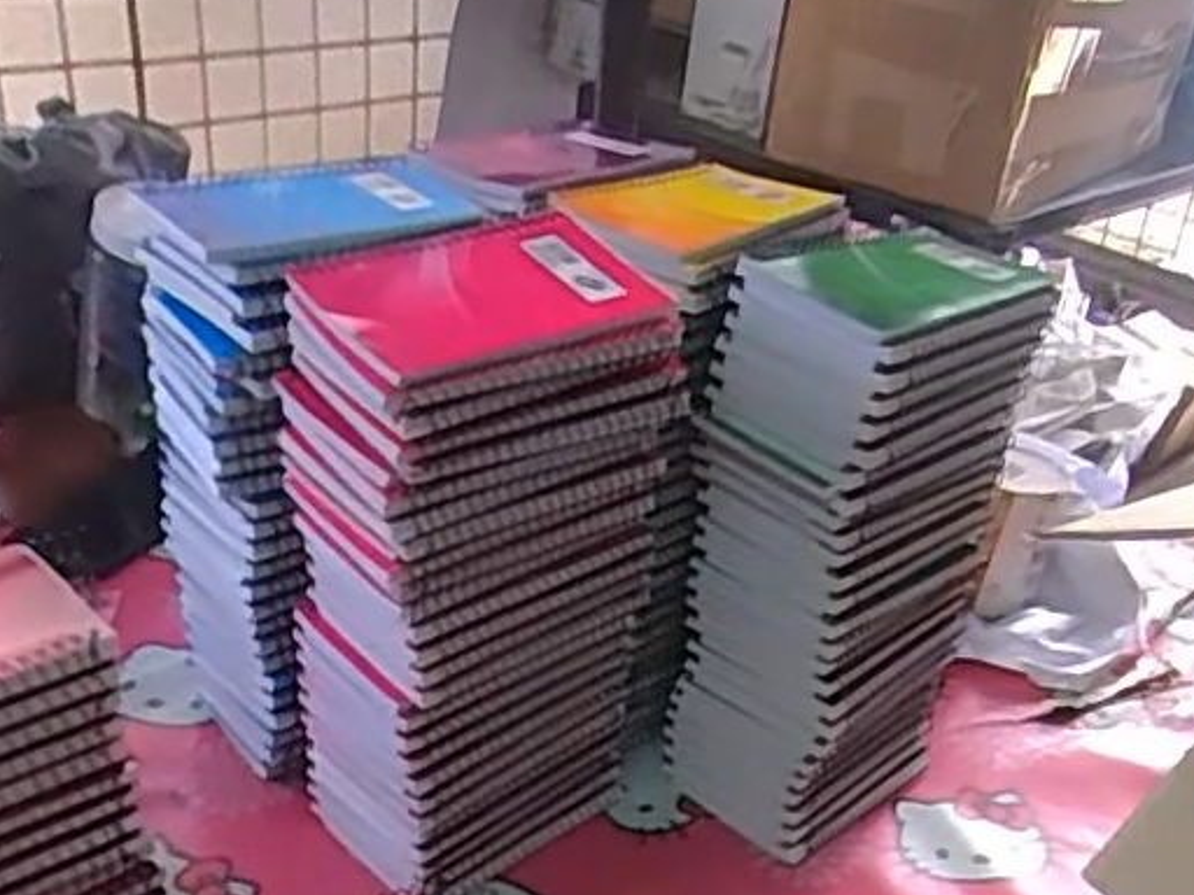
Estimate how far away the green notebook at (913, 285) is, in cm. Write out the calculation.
Opposite edges: (740, 313), (1040, 271)
Actual size ≈ 13.7 cm
Size in the image = sqrt((1040 - 740)^2 + (313 - 271)^2) = 303 px
Focal length ≈ 1330 px
Depth = focal length * actual size / size in the image = 1330 * 13.7 / 303 = 60.1 cm
